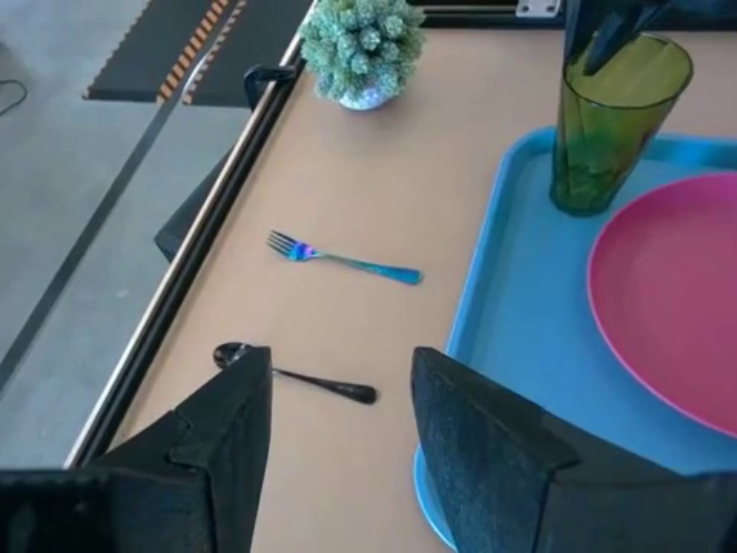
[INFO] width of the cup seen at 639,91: 0.083 metres
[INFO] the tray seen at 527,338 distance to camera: 0.462 metres
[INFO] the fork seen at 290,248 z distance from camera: 0.589 metres
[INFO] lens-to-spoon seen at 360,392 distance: 0.483 metres
